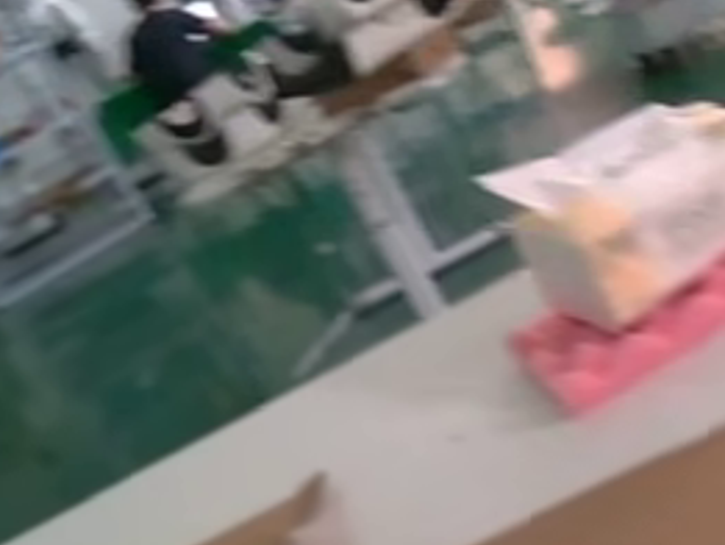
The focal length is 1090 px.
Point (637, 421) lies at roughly 595 millimetres from the camera.
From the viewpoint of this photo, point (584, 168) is 697 millimetres away.
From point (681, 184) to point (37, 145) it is 6206 millimetres.
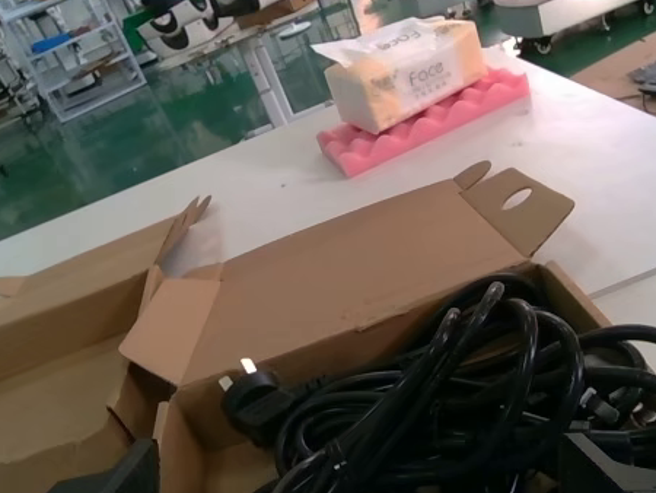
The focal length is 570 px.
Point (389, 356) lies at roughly 345 millimetres from the camera.
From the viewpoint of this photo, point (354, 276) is 412 millimetres away.
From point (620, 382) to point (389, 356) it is 152 millimetres.
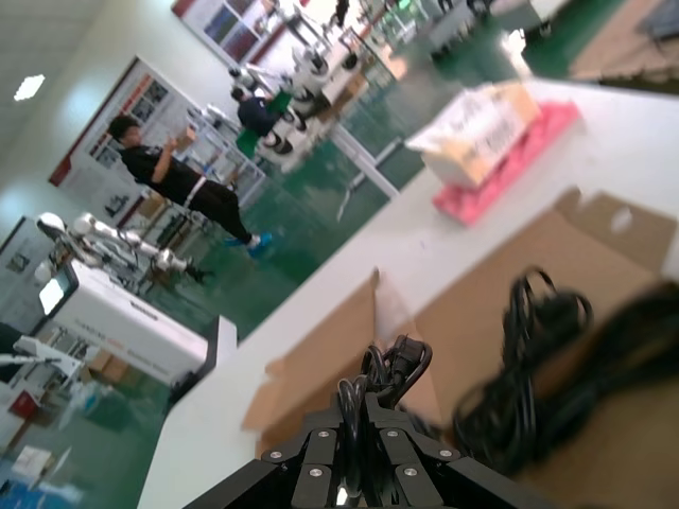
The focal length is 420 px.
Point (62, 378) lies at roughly 6129 millimetres from the camera.
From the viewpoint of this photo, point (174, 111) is 6729 millimetres away.
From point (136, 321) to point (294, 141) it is 1308 millimetres.
